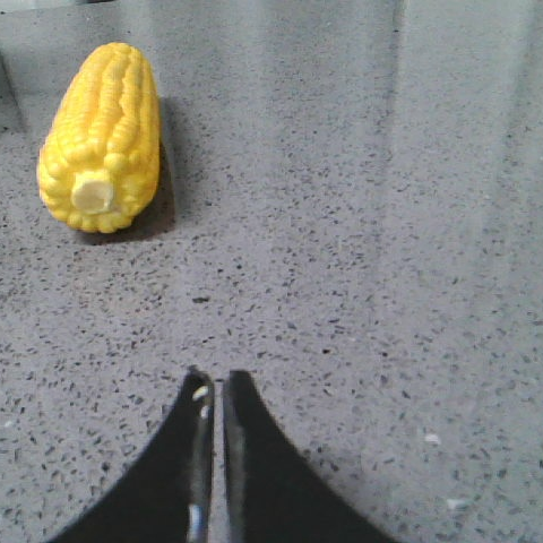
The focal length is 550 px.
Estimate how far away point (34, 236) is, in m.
0.247
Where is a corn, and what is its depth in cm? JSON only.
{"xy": [100, 153], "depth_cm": 21.2}
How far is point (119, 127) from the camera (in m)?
0.221
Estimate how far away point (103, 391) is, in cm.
17.3
